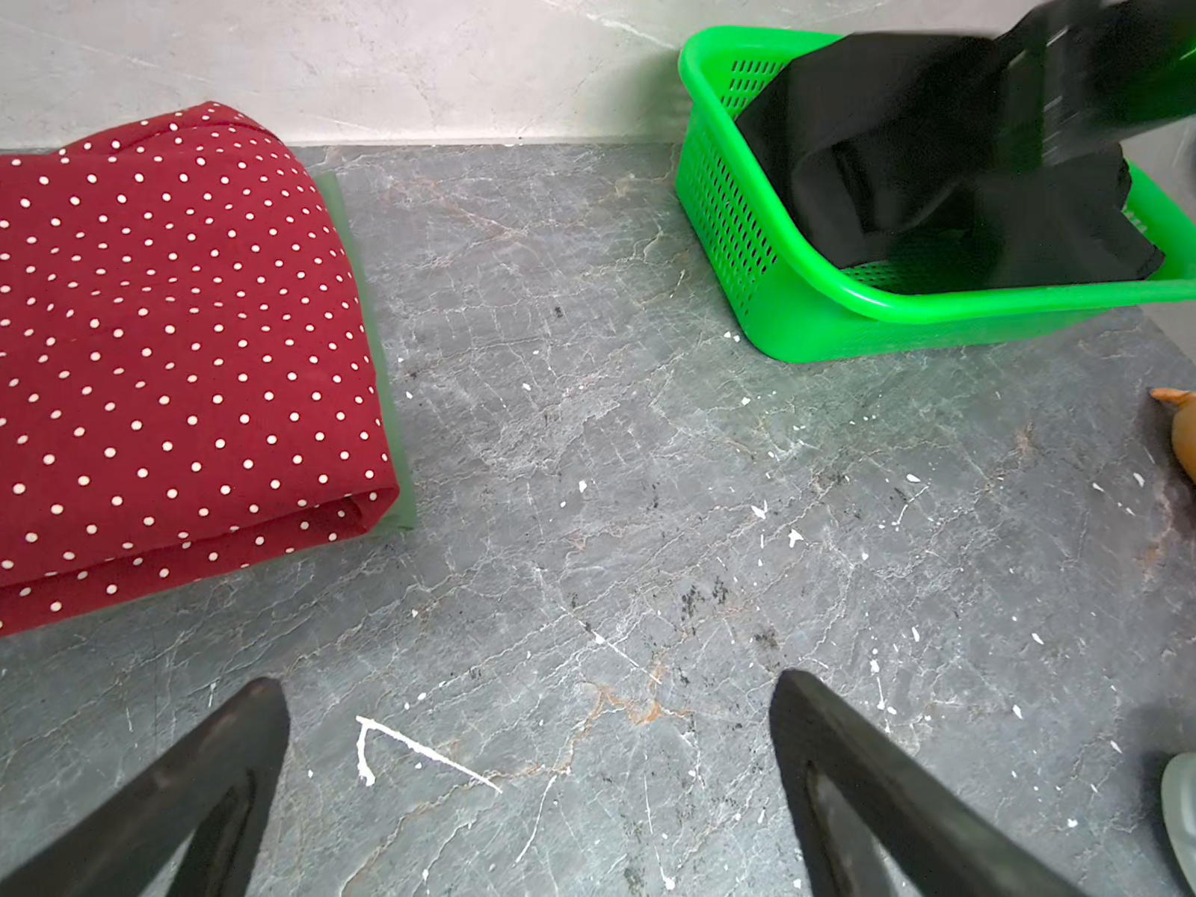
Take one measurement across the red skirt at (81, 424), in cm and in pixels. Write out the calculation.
Real size ≈ 19.6 cm
Edge pixels: (30, 155), (115, 602)
Size in the image = √((115 − 30)² + (602 − 155)²) = 455 px
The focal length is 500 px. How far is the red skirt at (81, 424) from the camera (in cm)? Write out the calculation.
Distance from the camera = focal length × real size / size in the image = 500 × 19.6 / 455 = 21.5 cm
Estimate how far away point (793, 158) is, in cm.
32.9
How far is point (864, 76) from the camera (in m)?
0.33
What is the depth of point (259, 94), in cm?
36.2
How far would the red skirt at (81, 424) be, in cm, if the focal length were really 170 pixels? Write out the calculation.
Distance from the camera = focal length × real size / size in the image = 170 × 19.6 / 455 = 7.3 cm
